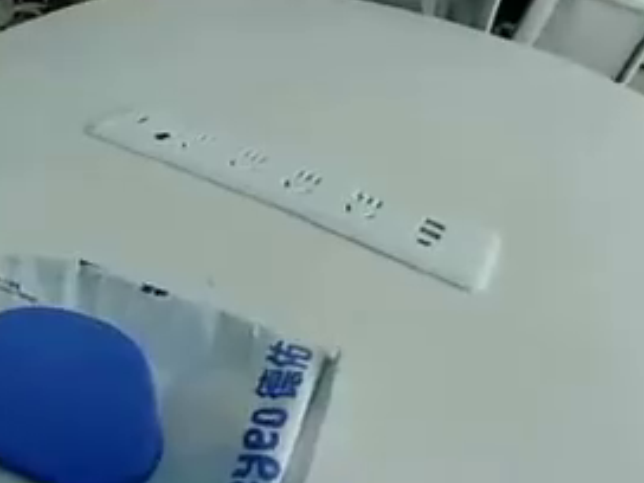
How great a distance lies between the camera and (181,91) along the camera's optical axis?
428 mm

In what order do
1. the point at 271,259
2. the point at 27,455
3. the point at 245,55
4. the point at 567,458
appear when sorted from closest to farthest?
the point at 27,455, the point at 567,458, the point at 271,259, the point at 245,55

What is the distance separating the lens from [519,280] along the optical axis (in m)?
0.276

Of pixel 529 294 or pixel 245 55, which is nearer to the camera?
pixel 529 294

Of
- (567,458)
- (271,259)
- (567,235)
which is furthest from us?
(567,235)

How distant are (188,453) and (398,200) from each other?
0.210 meters

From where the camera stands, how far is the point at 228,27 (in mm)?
611

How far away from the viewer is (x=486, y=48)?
2.211 feet

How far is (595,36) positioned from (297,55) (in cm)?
62.3

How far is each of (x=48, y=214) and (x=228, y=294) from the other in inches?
5.19

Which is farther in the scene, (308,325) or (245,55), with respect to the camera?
(245,55)

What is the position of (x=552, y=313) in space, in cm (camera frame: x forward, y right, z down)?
(25.9, 13.1, 3.6)

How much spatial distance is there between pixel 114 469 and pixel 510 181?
32.9 cm

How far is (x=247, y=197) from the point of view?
305 millimetres

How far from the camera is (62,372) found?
6.92 inches

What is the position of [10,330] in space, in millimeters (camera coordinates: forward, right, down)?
(185, -133, 38)

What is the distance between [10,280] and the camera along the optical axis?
0.693ft

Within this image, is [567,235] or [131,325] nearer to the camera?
[131,325]

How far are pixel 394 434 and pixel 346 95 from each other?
33.0 cm

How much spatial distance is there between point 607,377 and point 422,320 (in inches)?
4.28

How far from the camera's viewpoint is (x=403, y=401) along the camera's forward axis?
205mm

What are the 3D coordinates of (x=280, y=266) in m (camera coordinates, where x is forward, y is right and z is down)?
(0.260, -0.021, 0.013)

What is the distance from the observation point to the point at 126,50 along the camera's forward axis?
0.518 metres
